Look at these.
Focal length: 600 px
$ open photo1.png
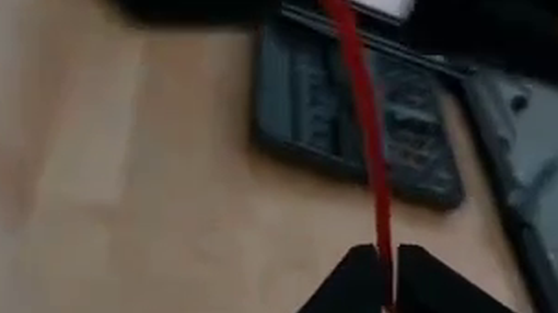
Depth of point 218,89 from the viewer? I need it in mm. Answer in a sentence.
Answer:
From the lens, point 218,89 is about 449 mm away.
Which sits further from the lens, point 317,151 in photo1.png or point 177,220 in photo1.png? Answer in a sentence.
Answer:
For point 177,220 in photo1.png versus point 317,151 in photo1.png, the deeper object is point 317,151 in photo1.png.
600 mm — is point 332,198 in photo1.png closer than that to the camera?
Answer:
yes
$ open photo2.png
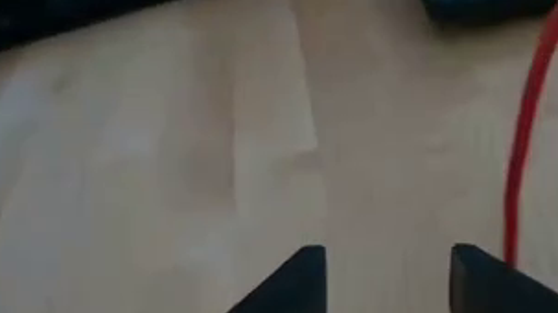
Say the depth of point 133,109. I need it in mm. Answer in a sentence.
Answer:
Along the camera's viewing axis, point 133,109 is 368 mm out.
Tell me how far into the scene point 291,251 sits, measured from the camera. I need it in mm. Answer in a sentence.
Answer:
The distance between the camera and point 291,251 comes out to 246 mm.
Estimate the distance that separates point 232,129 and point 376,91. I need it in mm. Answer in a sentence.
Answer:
The distance from point 232,129 to point 376,91 is 79 mm.
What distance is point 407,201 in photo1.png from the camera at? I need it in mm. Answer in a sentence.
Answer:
Seen from the camera, point 407,201 in photo1.png lies at a depth of 450 mm.
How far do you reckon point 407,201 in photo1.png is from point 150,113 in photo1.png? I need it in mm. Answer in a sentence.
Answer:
A string stretched from point 407,201 in photo1.png to point 150,113 in photo1.png would measure 199 mm.
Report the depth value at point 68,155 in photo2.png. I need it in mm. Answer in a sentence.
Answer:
Measured from the camera, point 68,155 in photo2.png is 350 mm away.
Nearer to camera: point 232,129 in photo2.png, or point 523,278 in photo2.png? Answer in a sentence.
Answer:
Out of point 232,129 in photo2.png and point 523,278 in photo2.png, closest to the camera is point 523,278 in photo2.png.
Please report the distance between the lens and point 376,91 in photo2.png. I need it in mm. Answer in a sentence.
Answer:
From where the picture was taken, point 376,91 in photo2.png is about 312 mm away.
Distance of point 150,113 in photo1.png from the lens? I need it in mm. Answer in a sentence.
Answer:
Looking through the camera, point 150,113 in photo1.png is about 405 mm away.
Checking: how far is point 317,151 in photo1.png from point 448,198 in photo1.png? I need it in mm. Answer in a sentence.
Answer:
The estimated distance from point 448,198 in photo1.png to point 317,151 in photo1.png is 113 mm.
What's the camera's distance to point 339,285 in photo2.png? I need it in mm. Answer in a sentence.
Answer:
Looking through the camera, point 339,285 in photo2.png is about 226 mm away.
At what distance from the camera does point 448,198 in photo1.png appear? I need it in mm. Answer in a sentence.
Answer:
Point 448,198 in photo1.png is at a depth of 447 mm.
